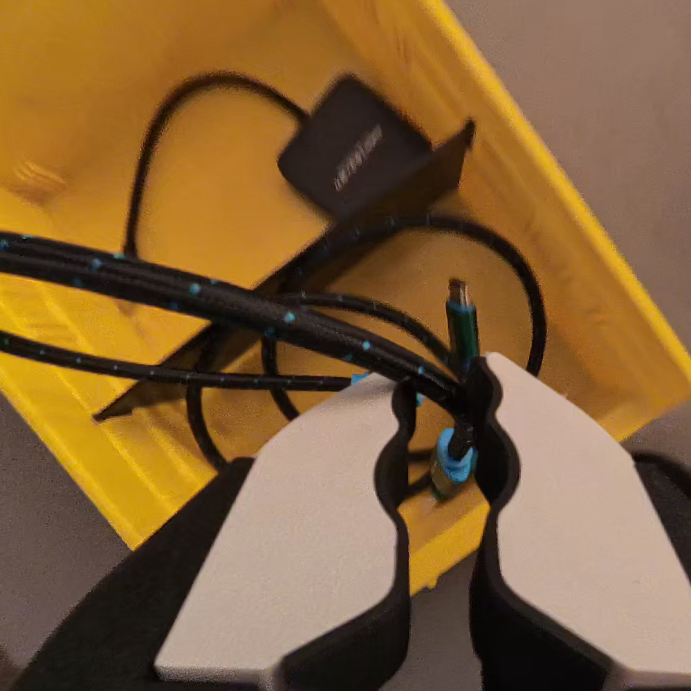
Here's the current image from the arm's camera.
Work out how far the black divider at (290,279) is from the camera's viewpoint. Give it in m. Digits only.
0.246
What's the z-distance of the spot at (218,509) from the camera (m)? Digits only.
0.087
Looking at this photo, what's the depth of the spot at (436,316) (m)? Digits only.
0.302
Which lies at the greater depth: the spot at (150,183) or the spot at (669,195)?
spot at (150,183)
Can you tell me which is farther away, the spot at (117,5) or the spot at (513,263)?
spot at (117,5)
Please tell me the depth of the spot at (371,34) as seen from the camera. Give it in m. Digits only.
0.274
